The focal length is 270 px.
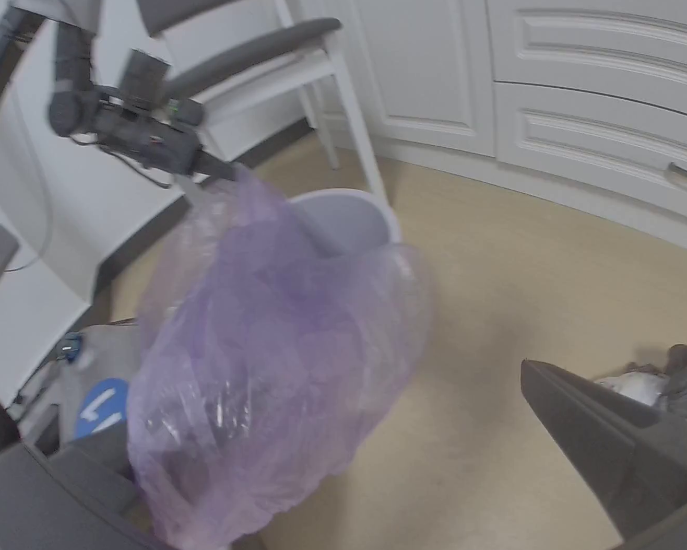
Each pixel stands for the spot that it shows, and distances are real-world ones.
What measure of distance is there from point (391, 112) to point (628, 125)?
57.1 centimetres

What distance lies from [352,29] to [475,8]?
349 mm

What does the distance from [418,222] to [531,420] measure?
1.486 ft

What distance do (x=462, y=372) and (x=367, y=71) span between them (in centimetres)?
73.6

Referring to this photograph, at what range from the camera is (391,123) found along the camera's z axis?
0.69m

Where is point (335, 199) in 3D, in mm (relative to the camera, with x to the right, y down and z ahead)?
(-11, -95, 336)

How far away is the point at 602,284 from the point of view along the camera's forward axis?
1.108 feet

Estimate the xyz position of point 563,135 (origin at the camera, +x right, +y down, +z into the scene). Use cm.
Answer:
(39.9, -24.8, 35.1)

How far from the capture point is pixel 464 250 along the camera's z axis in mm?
500

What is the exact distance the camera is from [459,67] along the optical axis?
414mm

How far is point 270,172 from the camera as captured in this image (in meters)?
1.08

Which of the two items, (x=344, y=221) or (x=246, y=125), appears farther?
(x=246, y=125)

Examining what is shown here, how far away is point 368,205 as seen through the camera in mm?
301

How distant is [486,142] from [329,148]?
1.729 ft

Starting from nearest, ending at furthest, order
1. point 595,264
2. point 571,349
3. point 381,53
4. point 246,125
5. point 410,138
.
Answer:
point 571,349
point 595,264
point 381,53
point 410,138
point 246,125

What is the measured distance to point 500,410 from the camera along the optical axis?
313 mm

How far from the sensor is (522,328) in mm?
365

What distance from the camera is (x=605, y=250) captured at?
366 mm

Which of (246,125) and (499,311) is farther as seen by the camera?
(246,125)

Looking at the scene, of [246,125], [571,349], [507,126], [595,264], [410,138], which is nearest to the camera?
[571,349]

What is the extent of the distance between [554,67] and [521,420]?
549mm

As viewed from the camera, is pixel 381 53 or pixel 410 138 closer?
pixel 381 53

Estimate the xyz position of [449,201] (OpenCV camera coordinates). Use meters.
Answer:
(0.256, -0.175, 0.605)
